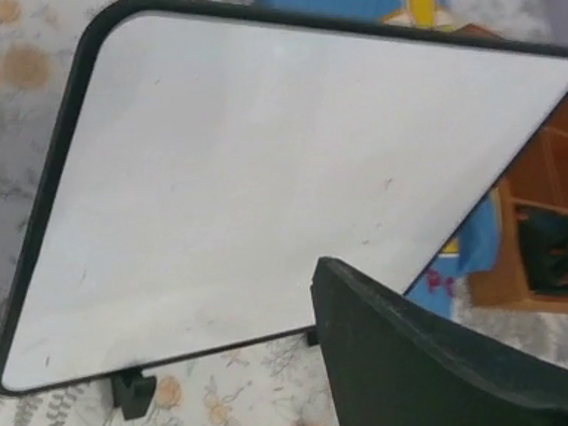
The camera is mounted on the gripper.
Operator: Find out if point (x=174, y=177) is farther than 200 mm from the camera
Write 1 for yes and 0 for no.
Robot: 1
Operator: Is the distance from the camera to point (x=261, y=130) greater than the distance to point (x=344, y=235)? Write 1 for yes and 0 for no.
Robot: 0
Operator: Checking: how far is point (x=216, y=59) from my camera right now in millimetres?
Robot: 221 mm
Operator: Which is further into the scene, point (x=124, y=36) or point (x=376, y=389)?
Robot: Point (x=124, y=36)
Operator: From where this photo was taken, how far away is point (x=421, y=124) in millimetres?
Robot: 336 mm
